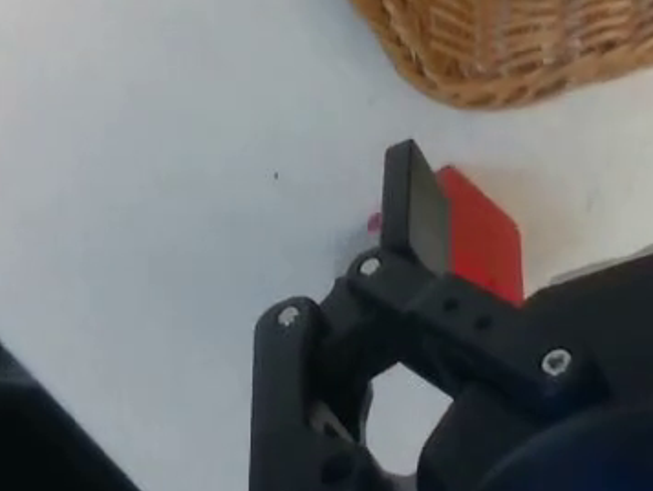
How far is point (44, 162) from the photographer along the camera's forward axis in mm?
498

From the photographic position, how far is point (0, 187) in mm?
510

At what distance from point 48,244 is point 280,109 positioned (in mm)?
139

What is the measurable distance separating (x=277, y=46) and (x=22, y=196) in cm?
14.5

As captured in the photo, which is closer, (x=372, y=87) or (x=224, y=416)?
(x=372, y=87)

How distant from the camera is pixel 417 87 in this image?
0.378 meters

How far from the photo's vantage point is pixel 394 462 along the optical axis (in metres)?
0.614

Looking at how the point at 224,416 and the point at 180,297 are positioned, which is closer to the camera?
the point at 180,297

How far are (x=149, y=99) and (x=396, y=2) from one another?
0.486ft

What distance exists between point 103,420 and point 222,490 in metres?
0.083

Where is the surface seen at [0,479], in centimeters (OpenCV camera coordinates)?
(-49.4, 35.7, 176.6)

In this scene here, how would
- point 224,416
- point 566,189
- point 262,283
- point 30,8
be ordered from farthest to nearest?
1. point 224,416
2. point 262,283
3. point 566,189
4. point 30,8

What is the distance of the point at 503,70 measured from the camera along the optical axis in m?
0.378

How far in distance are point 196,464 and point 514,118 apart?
0.290 m

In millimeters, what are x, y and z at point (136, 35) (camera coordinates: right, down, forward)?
(-74, -83, 449)

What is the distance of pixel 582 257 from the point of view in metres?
0.502

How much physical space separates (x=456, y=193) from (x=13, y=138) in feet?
0.623

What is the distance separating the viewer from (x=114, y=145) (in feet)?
1.600

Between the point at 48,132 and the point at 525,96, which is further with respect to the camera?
the point at 48,132

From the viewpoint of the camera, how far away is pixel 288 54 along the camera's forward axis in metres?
0.447

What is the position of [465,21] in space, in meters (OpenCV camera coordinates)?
(0.048, -0.078, 0.384)

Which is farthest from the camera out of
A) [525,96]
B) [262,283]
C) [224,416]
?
[224,416]

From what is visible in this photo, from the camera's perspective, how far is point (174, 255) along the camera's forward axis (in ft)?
1.727
